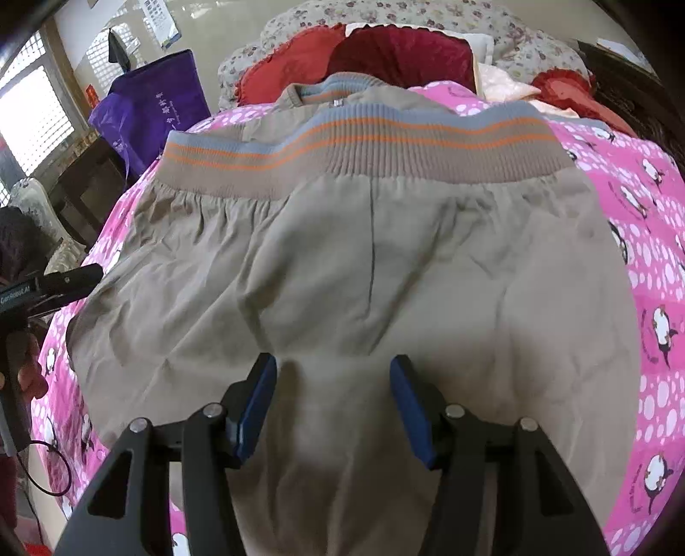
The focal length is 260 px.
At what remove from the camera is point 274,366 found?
105 millimetres

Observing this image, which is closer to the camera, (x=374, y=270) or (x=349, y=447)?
(x=349, y=447)

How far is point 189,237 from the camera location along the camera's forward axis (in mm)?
184

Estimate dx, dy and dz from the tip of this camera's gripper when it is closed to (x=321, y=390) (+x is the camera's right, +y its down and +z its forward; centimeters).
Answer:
(-0.5, 0.6, -2.2)

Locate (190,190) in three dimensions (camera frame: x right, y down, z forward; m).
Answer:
(-0.122, -0.088, 0.193)

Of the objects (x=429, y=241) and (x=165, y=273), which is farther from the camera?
(x=165, y=273)

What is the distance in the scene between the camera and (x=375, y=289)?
11.9 centimetres

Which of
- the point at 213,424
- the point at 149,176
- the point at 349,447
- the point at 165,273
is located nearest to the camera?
the point at 213,424

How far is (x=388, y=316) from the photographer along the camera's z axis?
116 millimetres

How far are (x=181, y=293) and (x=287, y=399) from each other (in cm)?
10.1

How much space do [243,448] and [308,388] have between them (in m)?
0.050

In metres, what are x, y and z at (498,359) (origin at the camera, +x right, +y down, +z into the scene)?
(0.073, 0.029, 0.095)

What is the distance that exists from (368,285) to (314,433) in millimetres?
71

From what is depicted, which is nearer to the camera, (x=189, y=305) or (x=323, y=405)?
(x=323, y=405)

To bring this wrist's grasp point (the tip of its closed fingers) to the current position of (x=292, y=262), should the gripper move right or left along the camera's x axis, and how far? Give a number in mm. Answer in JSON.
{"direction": "left", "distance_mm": 20}

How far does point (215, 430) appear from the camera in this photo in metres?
0.063

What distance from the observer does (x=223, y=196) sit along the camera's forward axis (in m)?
0.181

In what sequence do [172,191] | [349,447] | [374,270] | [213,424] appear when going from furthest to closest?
1. [172,191]
2. [374,270]
3. [349,447]
4. [213,424]

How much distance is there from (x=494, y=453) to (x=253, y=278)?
128mm

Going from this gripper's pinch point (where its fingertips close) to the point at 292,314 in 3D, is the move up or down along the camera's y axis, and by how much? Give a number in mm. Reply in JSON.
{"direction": "up", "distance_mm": 26}

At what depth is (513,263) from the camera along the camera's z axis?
4.23 inches

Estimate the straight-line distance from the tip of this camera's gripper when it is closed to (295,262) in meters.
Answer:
0.055

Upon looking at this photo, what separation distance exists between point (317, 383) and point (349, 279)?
5.0 centimetres

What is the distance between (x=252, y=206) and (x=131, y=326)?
0.128 m

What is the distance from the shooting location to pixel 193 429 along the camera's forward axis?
2.38 inches

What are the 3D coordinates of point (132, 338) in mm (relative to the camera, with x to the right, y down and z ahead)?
(-143, 34, 147)

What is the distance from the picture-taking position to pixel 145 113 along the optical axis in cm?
39.6
